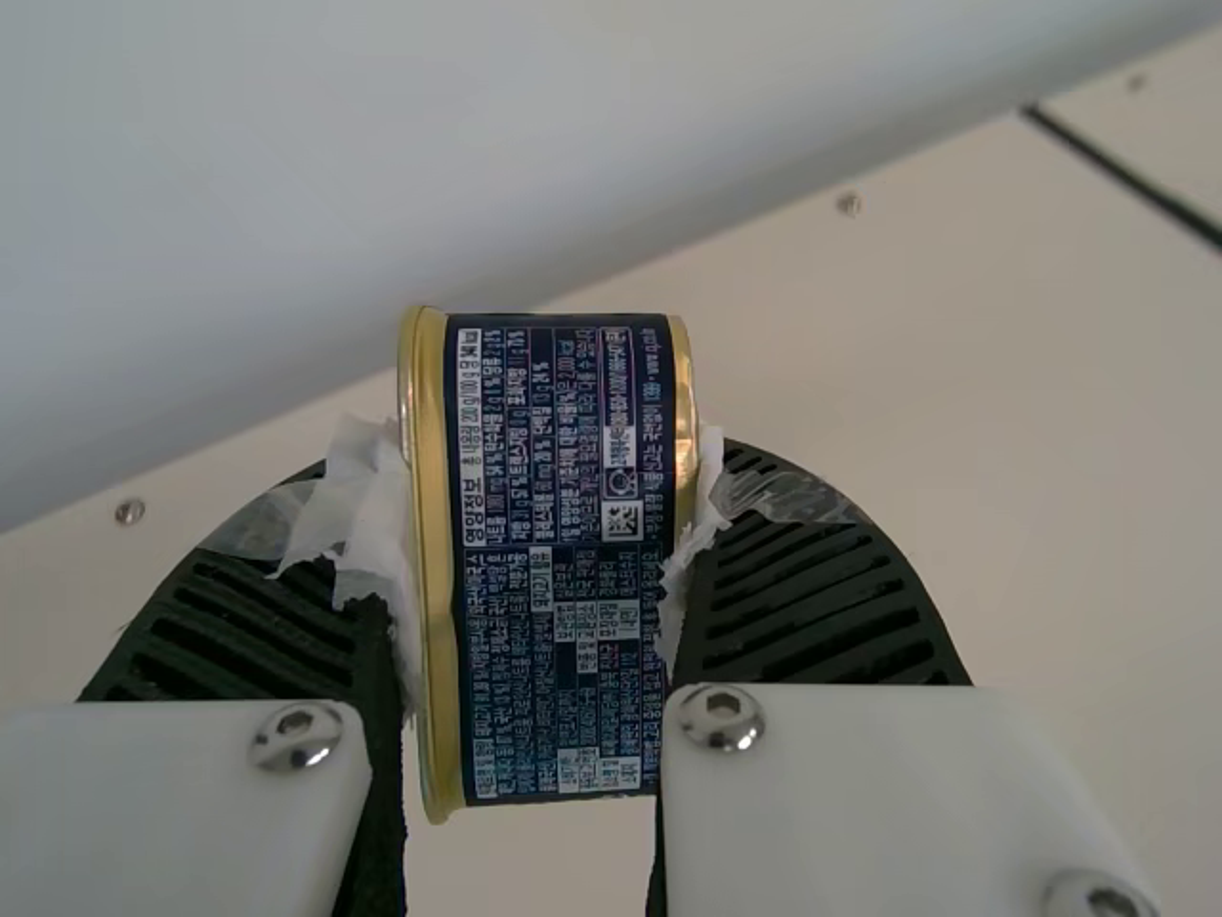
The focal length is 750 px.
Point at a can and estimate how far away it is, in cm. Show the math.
Pixel: (548, 425)
Edges: (542, 316), (570, 796)
Size in pixels = √((570 - 542)² + (796 - 316)²) = 481 px
Actual size ≈ 7.7 cm
Distance = focal length · actual size / size in pixels = 750 · 7.7 / 481 = 12.0 cm
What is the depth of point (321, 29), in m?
0.318
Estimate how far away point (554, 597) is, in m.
0.115
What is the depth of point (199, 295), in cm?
37.5
